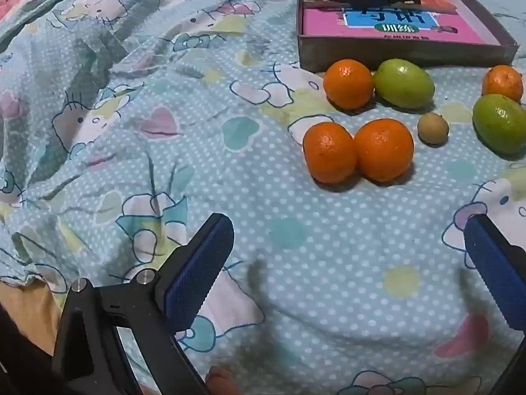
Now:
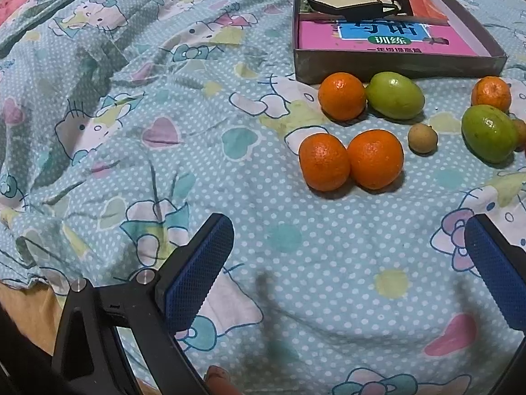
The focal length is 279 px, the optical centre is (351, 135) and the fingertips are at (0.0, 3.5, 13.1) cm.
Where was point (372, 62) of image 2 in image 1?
[380, 49]
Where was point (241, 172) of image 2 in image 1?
[241, 163]
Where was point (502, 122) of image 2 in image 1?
[515, 112]
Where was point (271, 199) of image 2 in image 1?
[273, 192]
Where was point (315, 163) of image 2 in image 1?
[319, 154]
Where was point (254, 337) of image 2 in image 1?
[255, 338]
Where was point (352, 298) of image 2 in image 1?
[359, 298]
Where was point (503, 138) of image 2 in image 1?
[517, 128]
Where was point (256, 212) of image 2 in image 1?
[257, 205]
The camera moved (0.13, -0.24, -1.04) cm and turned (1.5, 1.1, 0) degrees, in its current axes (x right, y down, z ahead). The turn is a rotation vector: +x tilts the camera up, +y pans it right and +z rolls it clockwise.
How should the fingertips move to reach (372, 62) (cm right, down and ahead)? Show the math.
Match in image 1: (380, 49)
Lens distortion: small
Without the rotation = (380, 49) rotated by (-1.5, -1.1, 0) degrees = (374, 57)
Disparity in y = 57 - 62 = -5 px, too small to triangulate
Estimated depth ≈ 24.4 cm
Right of the camera ≈ 1.9 cm
Down from the camera ≈ -6.6 cm
From the fingertips = (right, down, depth) - fingertips = (1.9, -6.6, 24.4) - (0.0, 3.5, 13.1) = (1.9, -10.1, 11.3) cm
Is that point where the fingertips would close? no
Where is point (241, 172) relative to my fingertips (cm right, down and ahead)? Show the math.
Match in image 1: (241, 163)
Lens distortion: small
Without the rotation = (241, 163) rotated by (-1.5, -1.1, 0) degrees = (234, 171)
Disparity in x = 234 - 241 = -7 px, too small to triangulate
Estimated depth ≈ 16.8 cm
Right of the camera ≈ -7.1 cm
Down from the camera ≈ 2.3 cm
From the fingertips = (right, down, depth) - fingertips = (-7.1, 2.3, 16.8) - (0.0, 3.5, 13.1) = (-7.1, -1.2, 3.7) cm
Is that point where the fingertips would close? no
